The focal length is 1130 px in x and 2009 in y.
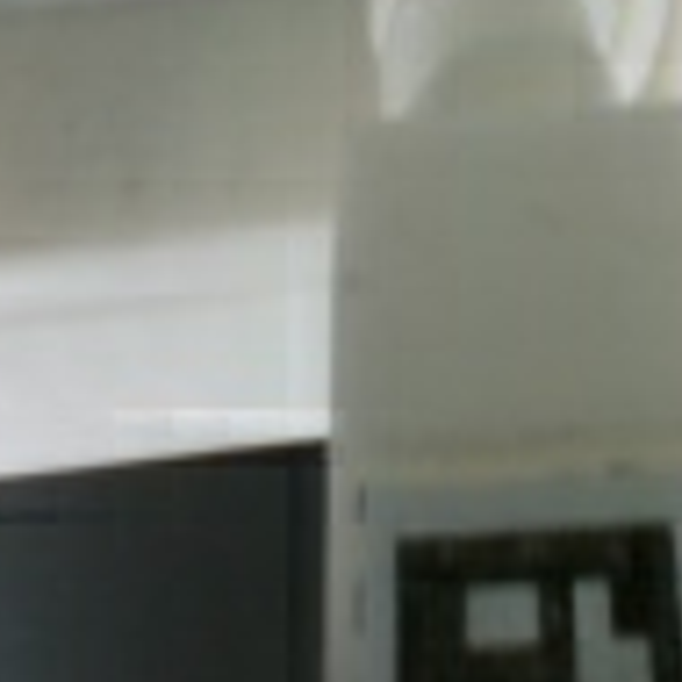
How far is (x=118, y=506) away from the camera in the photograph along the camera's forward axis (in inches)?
9.01

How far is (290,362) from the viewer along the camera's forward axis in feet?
0.514

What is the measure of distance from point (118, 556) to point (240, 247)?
100mm

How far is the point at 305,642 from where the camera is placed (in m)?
0.255

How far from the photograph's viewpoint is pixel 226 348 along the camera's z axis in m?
0.156

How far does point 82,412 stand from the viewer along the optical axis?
0.163 meters

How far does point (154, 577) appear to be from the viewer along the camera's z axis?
0.242 meters

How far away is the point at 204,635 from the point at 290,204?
0.117m

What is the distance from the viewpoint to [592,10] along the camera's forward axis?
98mm

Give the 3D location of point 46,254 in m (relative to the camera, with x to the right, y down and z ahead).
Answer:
(-0.037, -0.006, 0.151)

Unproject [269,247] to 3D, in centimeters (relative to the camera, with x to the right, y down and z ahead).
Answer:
(-0.9, -0.7, 14.8)

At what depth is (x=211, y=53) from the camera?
0.517ft

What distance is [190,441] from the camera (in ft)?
0.542

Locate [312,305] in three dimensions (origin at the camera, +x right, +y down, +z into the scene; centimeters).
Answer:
(-0.4, -0.3, 15.2)
